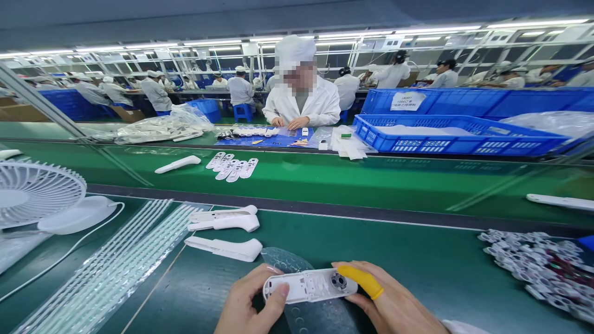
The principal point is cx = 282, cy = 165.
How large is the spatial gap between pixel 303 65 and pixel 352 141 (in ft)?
1.787

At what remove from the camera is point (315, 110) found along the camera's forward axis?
2.933 feet

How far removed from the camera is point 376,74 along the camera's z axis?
2350 mm

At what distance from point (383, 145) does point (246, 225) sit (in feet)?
1.963

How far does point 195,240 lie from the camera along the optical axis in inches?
10.73

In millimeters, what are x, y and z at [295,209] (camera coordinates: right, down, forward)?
(32, 138, 341)

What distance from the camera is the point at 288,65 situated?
0.685m

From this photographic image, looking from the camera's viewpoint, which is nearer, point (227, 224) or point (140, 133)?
point (227, 224)

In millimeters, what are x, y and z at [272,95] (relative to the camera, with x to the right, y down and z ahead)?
(-65, -612, 942)

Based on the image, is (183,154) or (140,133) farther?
(183,154)

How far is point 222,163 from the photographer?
53.0cm

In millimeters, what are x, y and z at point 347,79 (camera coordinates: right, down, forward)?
(1082, -1911, 2382)

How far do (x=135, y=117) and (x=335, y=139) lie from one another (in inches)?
187.01

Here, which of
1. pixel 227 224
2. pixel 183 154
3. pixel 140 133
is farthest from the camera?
pixel 183 154

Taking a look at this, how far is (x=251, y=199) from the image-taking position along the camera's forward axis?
14.84 inches

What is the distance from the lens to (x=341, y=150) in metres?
0.587

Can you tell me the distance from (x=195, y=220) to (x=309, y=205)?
263mm

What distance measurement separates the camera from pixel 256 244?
0.259m

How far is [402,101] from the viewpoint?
1353 millimetres

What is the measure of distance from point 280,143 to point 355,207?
462 mm

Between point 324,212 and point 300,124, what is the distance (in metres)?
0.695

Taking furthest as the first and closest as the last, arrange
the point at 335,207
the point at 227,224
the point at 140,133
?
the point at 140,133 > the point at 335,207 > the point at 227,224
